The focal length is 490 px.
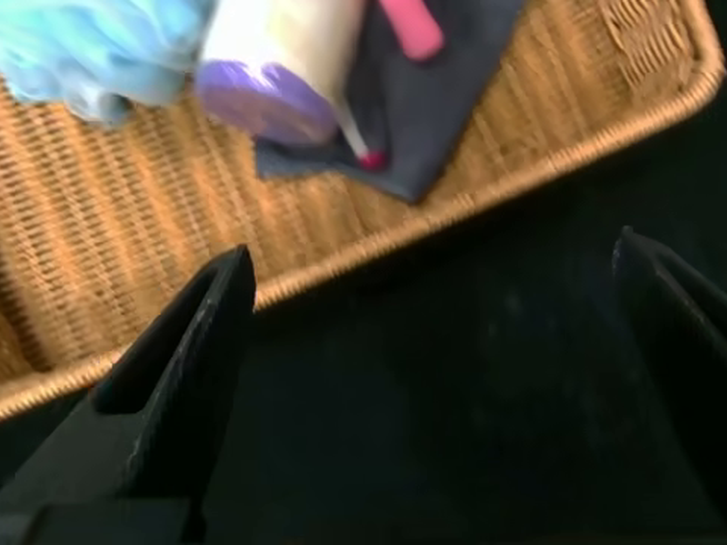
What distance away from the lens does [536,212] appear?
0.931ft

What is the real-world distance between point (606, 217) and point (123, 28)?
0.263m

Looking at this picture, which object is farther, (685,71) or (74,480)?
(685,71)

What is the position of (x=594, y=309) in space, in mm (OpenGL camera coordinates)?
(138, -22, -282)

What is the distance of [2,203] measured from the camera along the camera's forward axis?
11.17 inches

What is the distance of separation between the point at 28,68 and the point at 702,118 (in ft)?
1.155

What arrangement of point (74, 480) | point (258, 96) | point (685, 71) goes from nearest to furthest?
point (74, 480) → point (258, 96) → point (685, 71)

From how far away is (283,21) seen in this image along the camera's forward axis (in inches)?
7.66

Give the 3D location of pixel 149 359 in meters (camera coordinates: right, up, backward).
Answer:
(-0.036, -0.015, -0.085)

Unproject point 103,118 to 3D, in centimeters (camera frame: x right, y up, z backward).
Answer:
(-12.3, 7.3, -23.8)

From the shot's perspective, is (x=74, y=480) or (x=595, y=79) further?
(x=595, y=79)

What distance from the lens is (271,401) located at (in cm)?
28.8

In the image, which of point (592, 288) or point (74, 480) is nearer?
point (74, 480)

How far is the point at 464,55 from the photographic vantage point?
0.261 metres

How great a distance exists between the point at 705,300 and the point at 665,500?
258 millimetres

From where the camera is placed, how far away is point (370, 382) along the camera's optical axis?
0.942 ft

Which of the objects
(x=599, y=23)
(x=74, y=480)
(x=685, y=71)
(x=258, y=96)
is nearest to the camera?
(x=74, y=480)

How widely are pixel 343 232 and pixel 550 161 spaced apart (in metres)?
0.119

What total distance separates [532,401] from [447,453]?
59 millimetres

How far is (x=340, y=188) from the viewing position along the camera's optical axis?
0.282 metres

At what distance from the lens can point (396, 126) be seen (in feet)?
0.839

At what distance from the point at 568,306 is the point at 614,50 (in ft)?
0.495

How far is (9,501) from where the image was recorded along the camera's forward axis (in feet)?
0.208
